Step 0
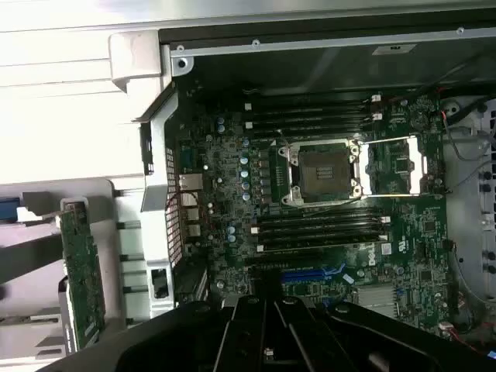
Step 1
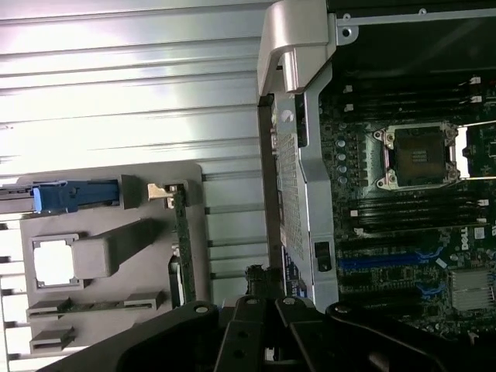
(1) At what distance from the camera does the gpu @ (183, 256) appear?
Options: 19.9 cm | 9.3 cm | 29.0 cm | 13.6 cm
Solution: 29.0 cm
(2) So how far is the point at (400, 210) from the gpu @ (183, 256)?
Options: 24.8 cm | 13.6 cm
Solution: 24.8 cm
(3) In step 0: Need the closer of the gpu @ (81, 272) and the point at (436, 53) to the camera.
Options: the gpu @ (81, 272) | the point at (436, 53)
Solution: the point at (436, 53)
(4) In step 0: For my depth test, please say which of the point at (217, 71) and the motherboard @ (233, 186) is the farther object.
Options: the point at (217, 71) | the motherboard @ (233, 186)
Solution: the motherboard @ (233, 186)
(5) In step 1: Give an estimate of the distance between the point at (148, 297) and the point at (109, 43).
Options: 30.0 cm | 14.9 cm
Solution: 30.0 cm
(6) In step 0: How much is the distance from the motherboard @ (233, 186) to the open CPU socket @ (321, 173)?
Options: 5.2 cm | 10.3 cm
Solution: 10.3 cm
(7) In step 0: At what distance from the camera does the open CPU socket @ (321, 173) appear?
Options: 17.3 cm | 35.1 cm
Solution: 35.1 cm
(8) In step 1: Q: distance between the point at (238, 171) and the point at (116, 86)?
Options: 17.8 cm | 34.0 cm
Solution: 17.8 cm
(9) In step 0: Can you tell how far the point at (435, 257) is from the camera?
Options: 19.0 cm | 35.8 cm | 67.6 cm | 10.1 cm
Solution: 35.8 cm
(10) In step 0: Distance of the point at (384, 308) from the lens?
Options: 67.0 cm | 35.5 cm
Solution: 35.5 cm
